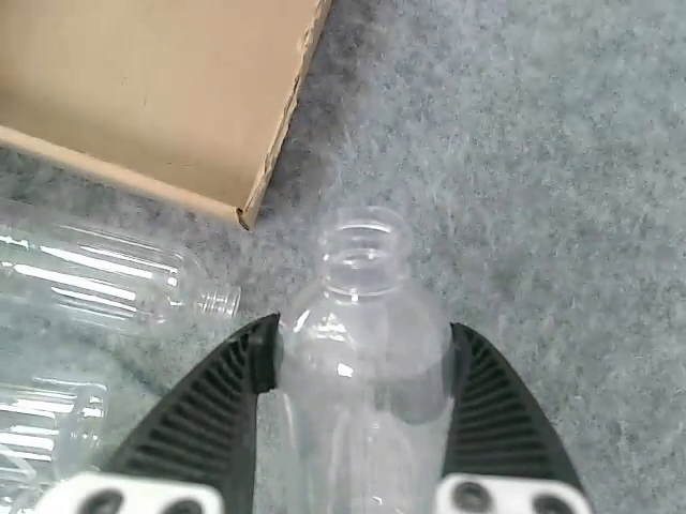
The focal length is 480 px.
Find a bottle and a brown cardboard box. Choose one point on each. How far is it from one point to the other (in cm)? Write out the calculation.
Bottle: pixel (65, 268), depth ≈ 21.6 cm
Brown cardboard box: pixel (163, 99), depth ≈ 22.2 cm
Gap in the image plane ≈ 8.8 cm
Depth gap = 22.2 - 21.6 = 0.6 cm
Total distance = sqrt(gap in the image plane^2 + depth gap^2) = sqrt(8.8^2 + 0.6^2) = 8.8 cm
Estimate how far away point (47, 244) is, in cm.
21.5
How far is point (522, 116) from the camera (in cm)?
24.0
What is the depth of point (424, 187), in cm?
23.4
